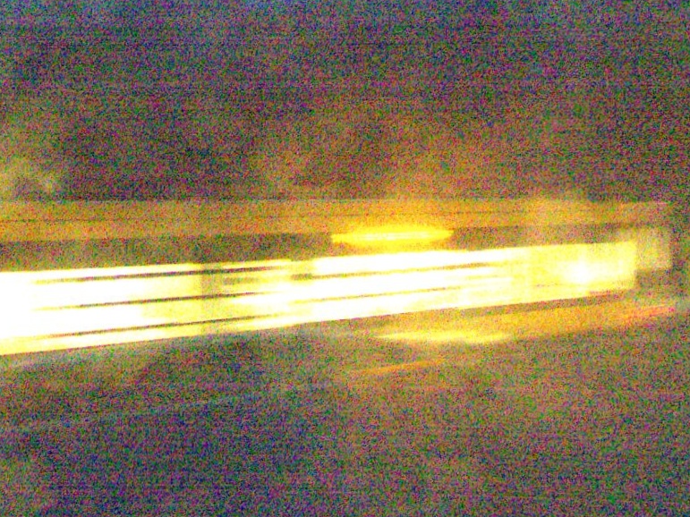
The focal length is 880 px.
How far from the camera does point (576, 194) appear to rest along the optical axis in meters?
19.4

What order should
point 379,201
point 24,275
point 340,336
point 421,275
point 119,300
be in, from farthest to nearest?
1. point 379,201
2. point 421,275
3. point 24,275
4. point 119,300
5. point 340,336

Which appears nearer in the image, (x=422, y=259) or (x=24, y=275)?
(x=24, y=275)

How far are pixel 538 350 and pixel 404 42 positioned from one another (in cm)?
2876

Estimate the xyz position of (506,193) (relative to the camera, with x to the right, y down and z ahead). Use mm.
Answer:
(2998, -1224, 17905)

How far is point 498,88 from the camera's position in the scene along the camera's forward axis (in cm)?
3574

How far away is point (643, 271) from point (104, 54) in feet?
66.5

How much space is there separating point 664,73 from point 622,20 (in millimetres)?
3586

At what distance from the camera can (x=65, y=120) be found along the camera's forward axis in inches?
1240

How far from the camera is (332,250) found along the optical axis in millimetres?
14932

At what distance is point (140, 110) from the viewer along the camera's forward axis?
28.0 m

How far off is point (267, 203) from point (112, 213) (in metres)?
2.84

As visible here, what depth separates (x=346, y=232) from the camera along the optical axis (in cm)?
1501

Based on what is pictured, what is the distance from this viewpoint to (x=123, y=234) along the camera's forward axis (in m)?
12.2

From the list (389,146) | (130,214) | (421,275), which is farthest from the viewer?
(389,146)

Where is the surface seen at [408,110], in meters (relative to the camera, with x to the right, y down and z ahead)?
(2.28, -5.26, 33.45)

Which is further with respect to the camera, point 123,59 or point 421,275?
point 123,59

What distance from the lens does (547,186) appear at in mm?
18891

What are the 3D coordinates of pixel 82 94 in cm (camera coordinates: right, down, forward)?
(-947, -566, 3074)

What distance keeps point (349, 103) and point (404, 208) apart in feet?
61.2

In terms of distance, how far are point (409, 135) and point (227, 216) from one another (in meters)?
22.9

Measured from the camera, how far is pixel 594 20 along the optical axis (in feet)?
136

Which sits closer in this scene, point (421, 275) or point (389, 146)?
point (421, 275)
